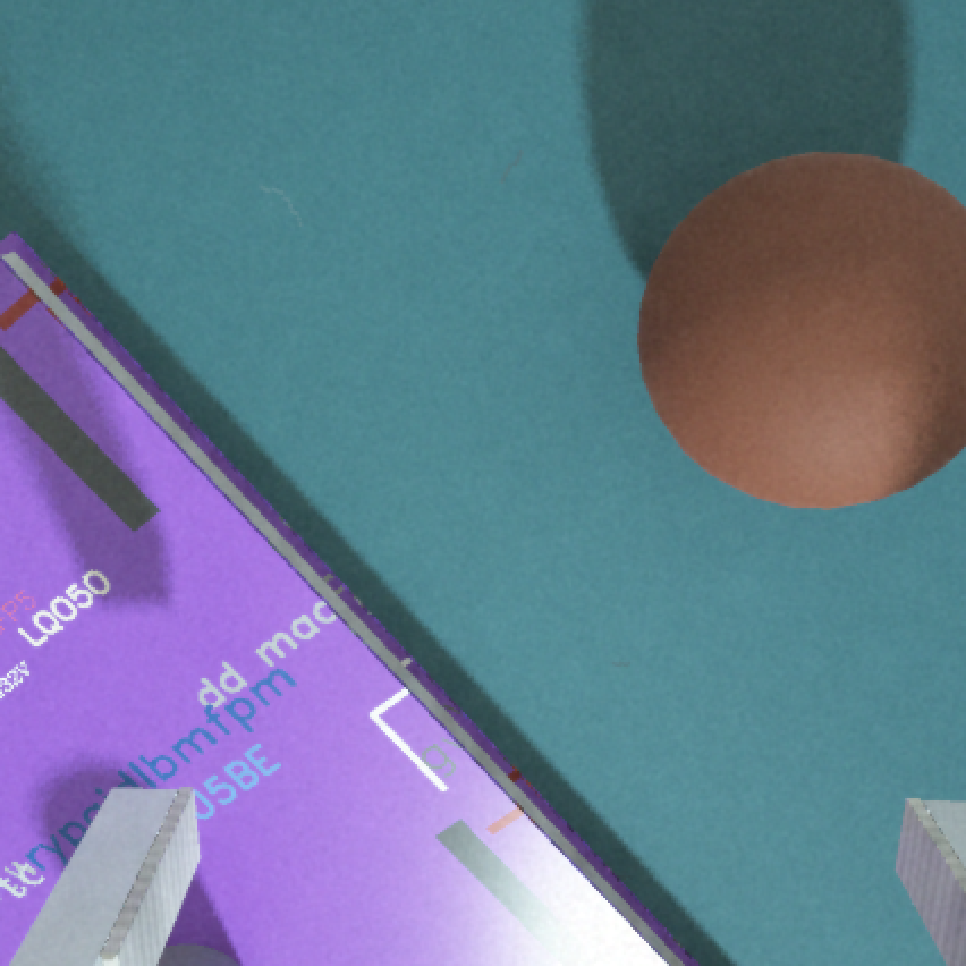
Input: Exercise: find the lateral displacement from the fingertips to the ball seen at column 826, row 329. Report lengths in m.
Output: 0.025 metres to the right
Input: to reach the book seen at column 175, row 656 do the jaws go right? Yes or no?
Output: no
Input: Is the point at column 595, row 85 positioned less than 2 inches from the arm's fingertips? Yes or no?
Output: no
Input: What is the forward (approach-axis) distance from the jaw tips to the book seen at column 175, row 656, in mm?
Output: 19 millimetres
